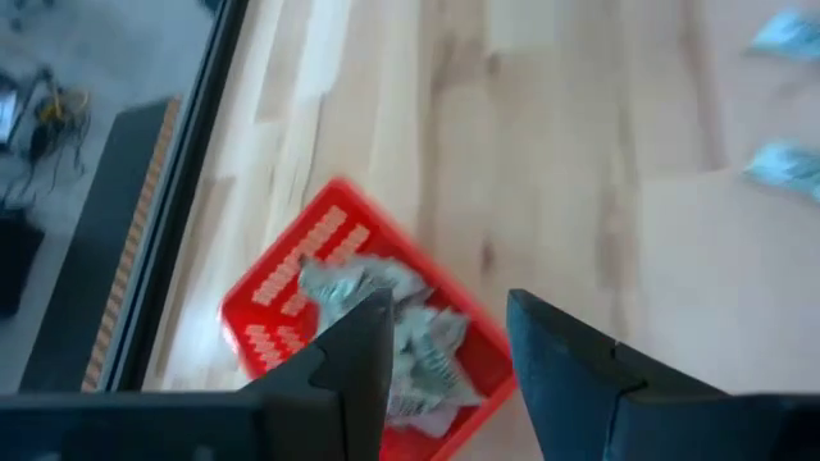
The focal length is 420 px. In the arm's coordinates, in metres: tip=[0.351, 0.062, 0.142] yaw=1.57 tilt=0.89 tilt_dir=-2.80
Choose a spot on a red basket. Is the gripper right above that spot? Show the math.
Red basket: pixel (340, 228)
Going straight down, the gripper lands at: (529, 375)
Gap right in the image: about -0.101 m
Gap up in the image: about 0.090 m
Image right, in the arm's axes = (cos(yaw), sin(yaw)) = (cos(1.57), sin(1.57)) = (0.001, 1.000)
Image up, in the arm's axes = (-sin(yaw), cos(yaw)) = (-1.000, 0.001)
Move = gap right * image right + gap up * image up = -0.101 * (0.001, 1.000) + 0.090 * (-1.000, 0.001) = (-0.090, -0.101) m
Target = tip + move = (0.351, 0.062) + (-0.090, -0.101) = (0.261, -0.039) m
Length of the move = sqrt((-0.090)^2 + (-0.101)^2) = 0.135 m
Lined up (within 0.02 m)? 0.135 >= 0.02, so no
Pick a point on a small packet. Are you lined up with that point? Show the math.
Small packet: pixel (784, 167)
Going straight down, the gripper lands at: (529, 375)
Gap right in the image: about 0.134 m
Gap up in the image: about 0.086 m
Image right, in the arm's axes = (cos(yaw), sin(yaw)) = (cos(1.57), sin(1.57)) = (0.001, 1.000)
Image up, in the arm's axes = (-sin(yaw), cos(yaw)) = (-1.000, 0.001)
Move = gap right * image right + gap up * image up = 0.134 * (0.001, 1.000) + 0.086 * (-1.000, 0.001) = (-0.086, 0.134) m
Target = tip + move = (0.351, 0.062) + (-0.086, 0.134) = (0.265, 0.196) m
Length of the move = sqrt((-0.086)^2 + 0.134^2) = 0.159 m
Lined up (within 0.02 m)? 0.159 >= 0.02, so no
